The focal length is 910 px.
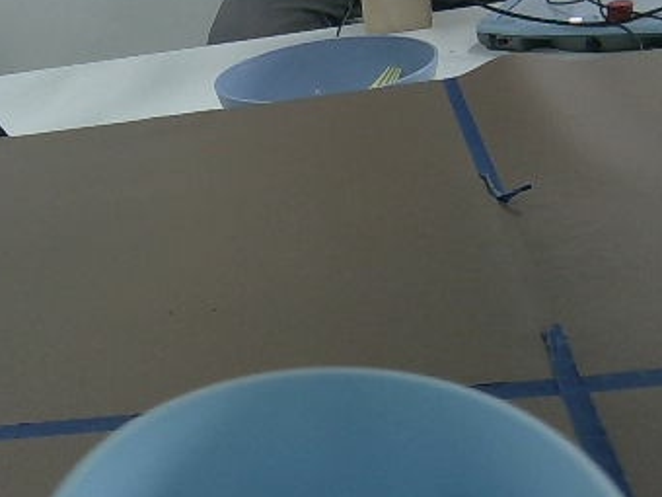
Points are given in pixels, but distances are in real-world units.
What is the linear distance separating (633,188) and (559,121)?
11.2 cm

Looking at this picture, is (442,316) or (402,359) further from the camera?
(442,316)

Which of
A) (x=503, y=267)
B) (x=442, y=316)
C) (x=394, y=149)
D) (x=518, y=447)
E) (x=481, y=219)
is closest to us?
(x=518, y=447)

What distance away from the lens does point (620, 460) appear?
0.299m

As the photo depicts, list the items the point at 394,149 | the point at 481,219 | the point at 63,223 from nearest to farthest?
the point at 481,219 < the point at 63,223 < the point at 394,149

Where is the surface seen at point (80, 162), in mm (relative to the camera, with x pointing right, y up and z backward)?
(-179, 61, -638)

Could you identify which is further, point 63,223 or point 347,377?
point 63,223

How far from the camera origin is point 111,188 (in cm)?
58.1

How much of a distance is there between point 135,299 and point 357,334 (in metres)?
0.119

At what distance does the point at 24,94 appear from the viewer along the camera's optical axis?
1.251m

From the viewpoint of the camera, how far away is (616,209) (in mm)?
462

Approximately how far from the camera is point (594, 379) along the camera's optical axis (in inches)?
13.37

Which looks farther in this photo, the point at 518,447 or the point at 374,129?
the point at 374,129

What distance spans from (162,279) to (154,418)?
292 mm

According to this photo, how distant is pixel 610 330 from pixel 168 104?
2.726 feet

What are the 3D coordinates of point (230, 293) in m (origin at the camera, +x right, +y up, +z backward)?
(-0.048, -0.022, -0.432)

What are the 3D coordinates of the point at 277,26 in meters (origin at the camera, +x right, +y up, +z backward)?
(-0.088, 0.361, -1.474)

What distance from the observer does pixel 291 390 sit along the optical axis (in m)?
0.175

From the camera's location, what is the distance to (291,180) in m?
0.554

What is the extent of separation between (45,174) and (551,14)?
716 millimetres

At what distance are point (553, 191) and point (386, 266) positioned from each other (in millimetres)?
111

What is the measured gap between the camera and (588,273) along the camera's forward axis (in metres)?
0.408

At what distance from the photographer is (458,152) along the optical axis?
1.826 feet
